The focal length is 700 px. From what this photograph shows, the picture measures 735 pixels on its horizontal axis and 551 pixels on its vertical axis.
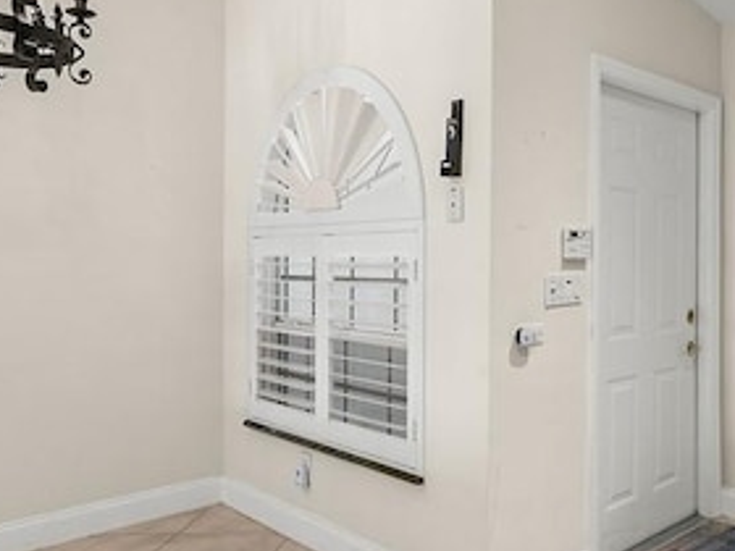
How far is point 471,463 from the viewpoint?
2.53m

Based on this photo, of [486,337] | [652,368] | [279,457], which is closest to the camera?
[486,337]

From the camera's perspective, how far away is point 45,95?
3743mm

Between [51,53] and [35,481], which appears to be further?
[35,481]

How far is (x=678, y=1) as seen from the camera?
303cm

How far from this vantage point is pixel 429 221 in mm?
2733

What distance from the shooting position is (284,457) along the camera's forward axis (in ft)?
12.0

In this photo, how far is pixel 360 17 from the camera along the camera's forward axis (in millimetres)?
3115

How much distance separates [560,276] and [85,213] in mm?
2399

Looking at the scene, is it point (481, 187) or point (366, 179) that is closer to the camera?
point (481, 187)

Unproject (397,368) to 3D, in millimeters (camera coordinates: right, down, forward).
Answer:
(151, 381, 2939)

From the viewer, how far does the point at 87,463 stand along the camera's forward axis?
3.88 meters

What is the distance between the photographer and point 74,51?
2.56 meters

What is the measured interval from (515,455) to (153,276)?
2291mm

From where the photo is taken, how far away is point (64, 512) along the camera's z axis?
3812 mm

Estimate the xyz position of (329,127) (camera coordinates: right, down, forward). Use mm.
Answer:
(-132, -669, 3312)

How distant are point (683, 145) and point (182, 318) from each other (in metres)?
2.78

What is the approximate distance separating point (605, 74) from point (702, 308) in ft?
4.38

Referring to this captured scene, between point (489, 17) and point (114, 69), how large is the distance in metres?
2.18

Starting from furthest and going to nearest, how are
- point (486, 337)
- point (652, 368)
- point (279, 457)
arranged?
point (279, 457) → point (652, 368) → point (486, 337)

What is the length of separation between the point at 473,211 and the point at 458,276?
0.25 m

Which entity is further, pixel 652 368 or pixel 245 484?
pixel 245 484

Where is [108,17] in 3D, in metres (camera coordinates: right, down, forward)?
(-1.18, -1.26, 3.87)
